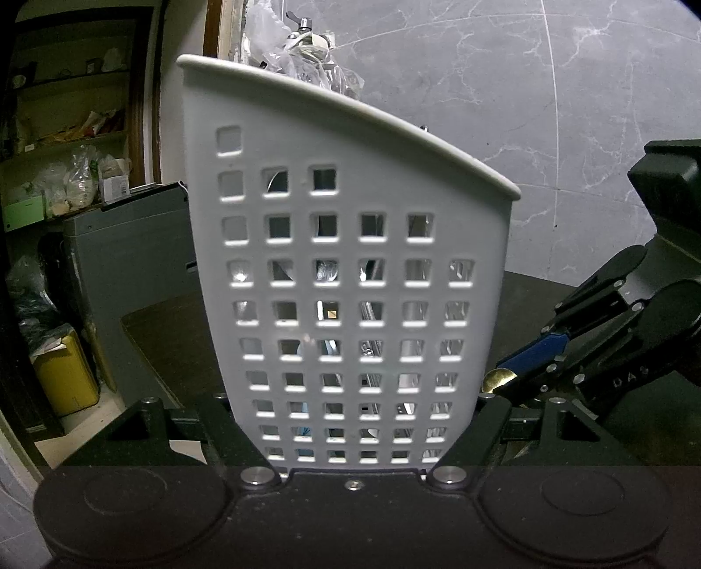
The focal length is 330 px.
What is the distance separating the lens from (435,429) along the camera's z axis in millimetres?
92

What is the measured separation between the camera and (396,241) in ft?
0.231

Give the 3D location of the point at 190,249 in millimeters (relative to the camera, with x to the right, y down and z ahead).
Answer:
(-537, -187, 999)

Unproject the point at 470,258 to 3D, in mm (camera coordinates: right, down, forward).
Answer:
(27, -11, 71)

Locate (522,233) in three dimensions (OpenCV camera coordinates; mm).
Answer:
(263, -111, 451)

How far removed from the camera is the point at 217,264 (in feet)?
0.236

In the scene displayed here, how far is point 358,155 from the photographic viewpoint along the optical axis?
6.2 cm

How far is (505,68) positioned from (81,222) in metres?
1.050

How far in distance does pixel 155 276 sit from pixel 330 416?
1037mm

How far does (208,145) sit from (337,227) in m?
0.034

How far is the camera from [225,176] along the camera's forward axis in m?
0.065

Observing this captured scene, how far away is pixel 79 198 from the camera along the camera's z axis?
1207 mm

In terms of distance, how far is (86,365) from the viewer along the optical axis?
105.5 cm

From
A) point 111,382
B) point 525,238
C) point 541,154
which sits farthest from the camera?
point 111,382

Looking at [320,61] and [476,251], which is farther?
[320,61]

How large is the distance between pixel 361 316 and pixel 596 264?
0.475 m

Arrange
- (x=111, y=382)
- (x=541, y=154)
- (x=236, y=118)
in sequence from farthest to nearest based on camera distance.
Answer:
1. (x=111, y=382)
2. (x=541, y=154)
3. (x=236, y=118)

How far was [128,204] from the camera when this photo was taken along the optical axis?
30.71 inches

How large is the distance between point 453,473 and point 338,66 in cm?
57.8

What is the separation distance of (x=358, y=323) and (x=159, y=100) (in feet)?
6.214

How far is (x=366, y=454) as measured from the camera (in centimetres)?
9.8

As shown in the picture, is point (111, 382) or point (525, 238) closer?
point (525, 238)

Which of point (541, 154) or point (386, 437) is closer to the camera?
point (386, 437)
